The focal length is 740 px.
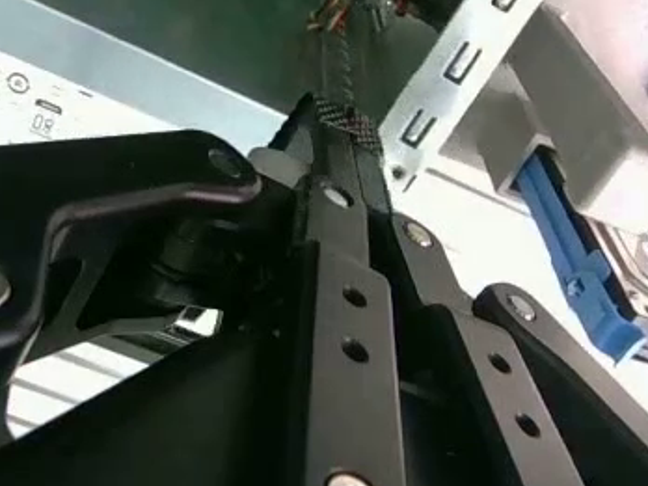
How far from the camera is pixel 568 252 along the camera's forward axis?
1.008ft

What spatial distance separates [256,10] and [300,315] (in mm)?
204

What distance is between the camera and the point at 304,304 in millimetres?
89

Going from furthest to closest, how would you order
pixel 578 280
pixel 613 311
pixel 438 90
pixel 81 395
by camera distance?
pixel 81 395 > pixel 578 280 > pixel 613 311 > pixel 438 90

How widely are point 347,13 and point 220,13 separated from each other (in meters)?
0.058

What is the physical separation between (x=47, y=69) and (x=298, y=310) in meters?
0.150

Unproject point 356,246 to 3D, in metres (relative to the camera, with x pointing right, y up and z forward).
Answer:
(0.005, 0.000, 0.111)

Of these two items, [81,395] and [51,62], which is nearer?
[51,62]

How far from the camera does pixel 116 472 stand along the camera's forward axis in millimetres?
65

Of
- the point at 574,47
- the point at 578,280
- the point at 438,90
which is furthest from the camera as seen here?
the point at 574,47

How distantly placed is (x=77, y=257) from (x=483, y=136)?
0.324 meters

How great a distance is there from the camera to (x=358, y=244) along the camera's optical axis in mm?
112

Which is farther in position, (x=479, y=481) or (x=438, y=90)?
(x=438, y=90)

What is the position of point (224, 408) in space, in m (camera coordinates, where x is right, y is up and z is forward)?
(-0.011, -0.017, 0.079)

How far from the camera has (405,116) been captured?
20.2cm

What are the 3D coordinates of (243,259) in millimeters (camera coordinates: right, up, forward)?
(-12, -2, 112)

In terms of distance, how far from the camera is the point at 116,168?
9.8cm

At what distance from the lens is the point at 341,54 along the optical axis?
0.263m

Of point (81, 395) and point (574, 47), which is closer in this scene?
point (574, 47)

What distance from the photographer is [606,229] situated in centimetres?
30.8

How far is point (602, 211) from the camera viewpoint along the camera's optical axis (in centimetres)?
25.2

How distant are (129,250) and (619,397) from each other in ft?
0.232

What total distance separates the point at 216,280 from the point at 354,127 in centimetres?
5.9
